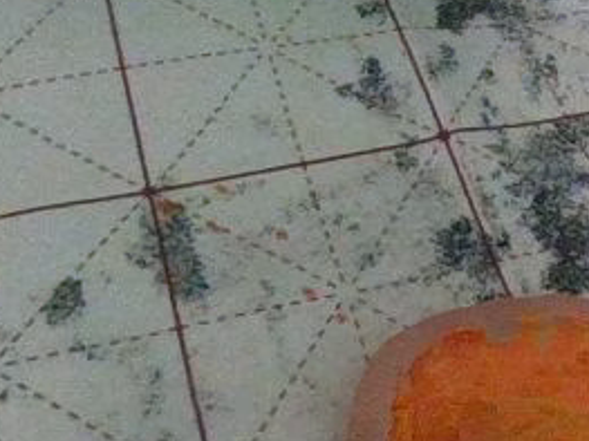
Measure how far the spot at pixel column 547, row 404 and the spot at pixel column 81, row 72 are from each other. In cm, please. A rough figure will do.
19
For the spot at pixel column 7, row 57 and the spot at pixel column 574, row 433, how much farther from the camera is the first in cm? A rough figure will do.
9
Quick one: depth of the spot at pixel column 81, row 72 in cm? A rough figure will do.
31
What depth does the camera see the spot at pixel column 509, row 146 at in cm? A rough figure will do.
30
